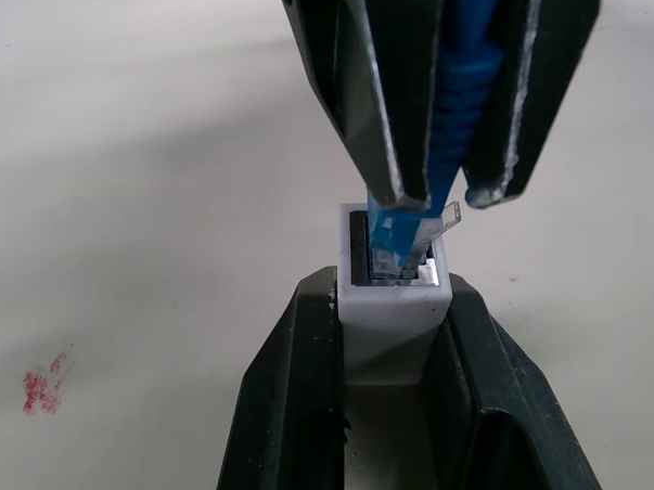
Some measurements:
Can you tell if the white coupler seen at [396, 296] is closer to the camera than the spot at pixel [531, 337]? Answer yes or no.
Yes

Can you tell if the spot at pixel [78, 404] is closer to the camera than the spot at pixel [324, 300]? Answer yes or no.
No

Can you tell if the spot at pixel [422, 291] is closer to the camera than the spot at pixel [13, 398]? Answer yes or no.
Yes

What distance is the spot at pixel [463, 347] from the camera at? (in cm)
6.5

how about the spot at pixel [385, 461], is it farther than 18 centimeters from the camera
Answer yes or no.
No

